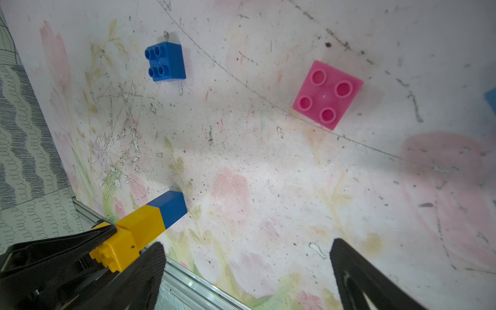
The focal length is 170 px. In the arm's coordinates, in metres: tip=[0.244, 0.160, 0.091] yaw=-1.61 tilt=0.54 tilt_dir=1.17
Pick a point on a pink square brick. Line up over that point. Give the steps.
Pink square brick: at (329, 89)
Spot straight below the gripper: (290, 186)
Gap right in the image ≈ 0.027 m
Gap up in the image ≈ 0.080 m
Image right, in the arm's axes = (cos(yaw), sin(yaw)) = (cos(-1.61), sin(-1.61)) = (-0.039, -0.999)
Image up, in the arm's axes = (-sin(yaw), cos(yaw)) = (0.999, -0.039)
Move = gap right × image right + gap up × image up = 0.027 × (-0.039, -0.999) + 0.080 × (0.999, -0.039) = (0.079, -0.030) m
New position = tip + move = (0.244, 0.160) + (0.079, -0.030) = (0.323, 0.130) m
Length of the move = √(0.079² + (-0.030)²) = 0.085 m
Lined up to begin with (within 0.02 m)? 0.085 ≥ 0.02, so no
